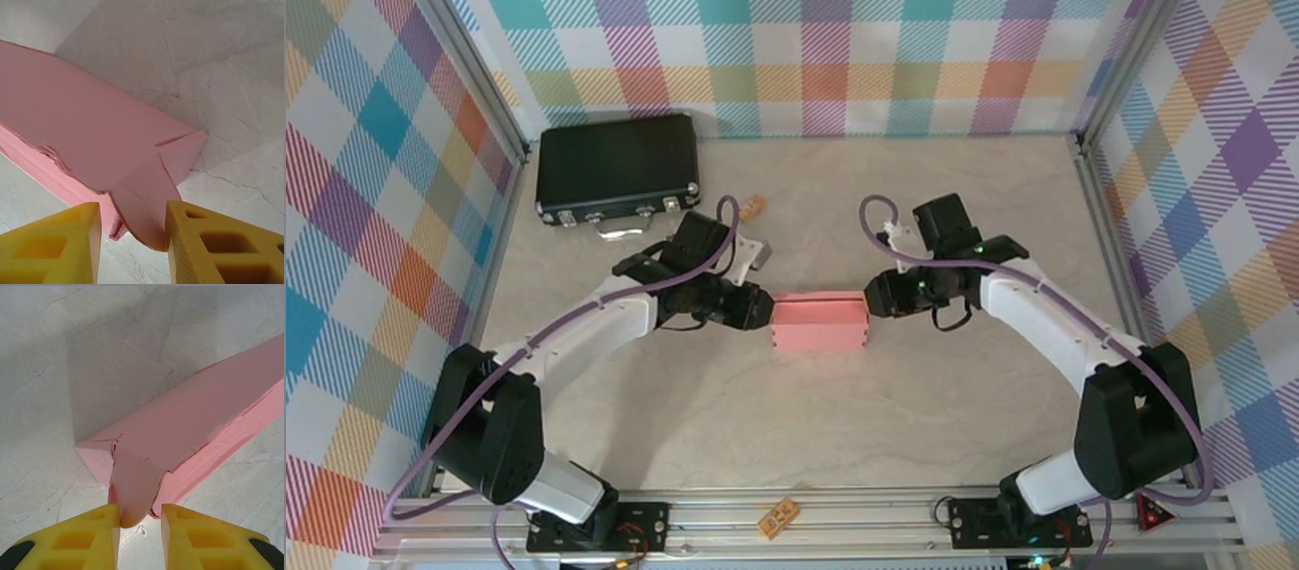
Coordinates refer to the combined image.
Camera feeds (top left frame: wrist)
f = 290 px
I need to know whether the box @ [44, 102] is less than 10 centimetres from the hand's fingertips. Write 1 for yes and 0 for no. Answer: 1
